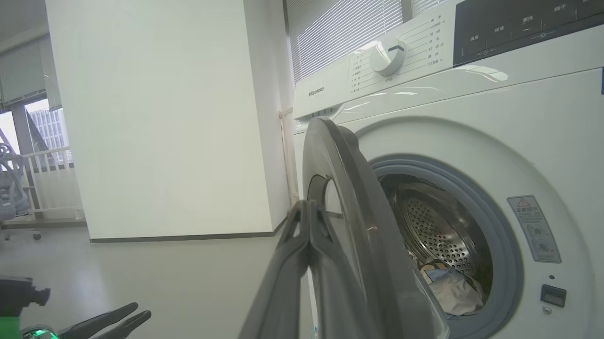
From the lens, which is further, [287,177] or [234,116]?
[287,177]

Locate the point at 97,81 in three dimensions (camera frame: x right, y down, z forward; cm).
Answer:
(-154.6, -81.4, 169.1)

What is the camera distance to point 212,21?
151.5 cm

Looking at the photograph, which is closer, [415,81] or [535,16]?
[535,16]

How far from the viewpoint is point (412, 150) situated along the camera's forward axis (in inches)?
14.58

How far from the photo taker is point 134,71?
1662mm

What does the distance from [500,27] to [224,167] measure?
6.173ft

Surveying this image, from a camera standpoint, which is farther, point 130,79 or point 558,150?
point 130,79

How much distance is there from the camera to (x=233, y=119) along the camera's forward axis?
1.67 metres

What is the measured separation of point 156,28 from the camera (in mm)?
1584

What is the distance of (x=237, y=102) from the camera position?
164.1cm

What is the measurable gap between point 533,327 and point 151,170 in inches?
84.69

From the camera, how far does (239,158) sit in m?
1.88

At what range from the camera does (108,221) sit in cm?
185.5

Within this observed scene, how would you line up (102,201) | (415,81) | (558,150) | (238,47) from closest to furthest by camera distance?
(558,150), (415,81), (238,47), (102,201)

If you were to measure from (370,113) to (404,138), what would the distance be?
82 mm

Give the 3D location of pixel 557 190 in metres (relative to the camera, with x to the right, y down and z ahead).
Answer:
(0.270, 0.002, 0.229)

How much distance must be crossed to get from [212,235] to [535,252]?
6.429ft

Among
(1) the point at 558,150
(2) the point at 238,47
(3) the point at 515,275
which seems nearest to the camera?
(1) the point at 558,150

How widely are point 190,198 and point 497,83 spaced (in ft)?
6.39

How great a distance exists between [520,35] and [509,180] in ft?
0.55

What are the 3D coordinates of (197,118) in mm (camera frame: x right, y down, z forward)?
(-772, -525, 1715)

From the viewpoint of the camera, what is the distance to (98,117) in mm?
1754
